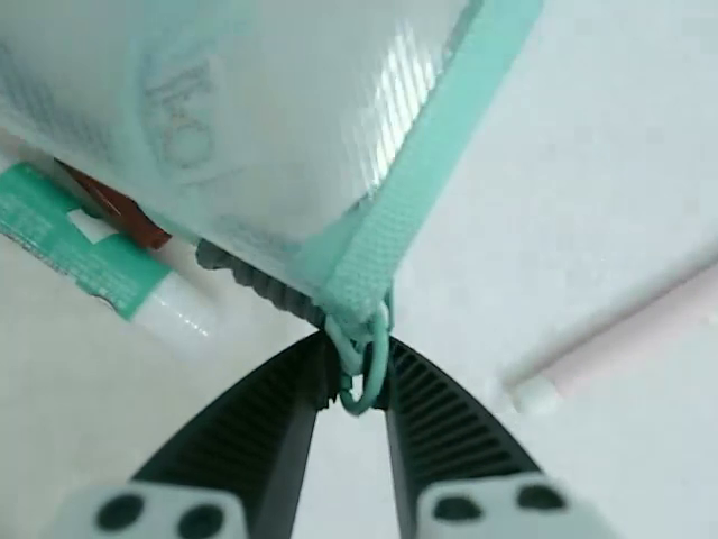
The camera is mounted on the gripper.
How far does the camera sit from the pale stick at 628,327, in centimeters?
Looks like 15.9 cm.
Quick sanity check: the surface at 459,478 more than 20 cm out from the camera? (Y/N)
N
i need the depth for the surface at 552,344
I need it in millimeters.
166 mm or so.
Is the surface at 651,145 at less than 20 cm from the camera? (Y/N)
Y
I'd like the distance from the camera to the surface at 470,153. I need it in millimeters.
Depth: 148 mm.
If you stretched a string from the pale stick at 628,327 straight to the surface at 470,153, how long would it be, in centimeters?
Close to 7.4 cm.
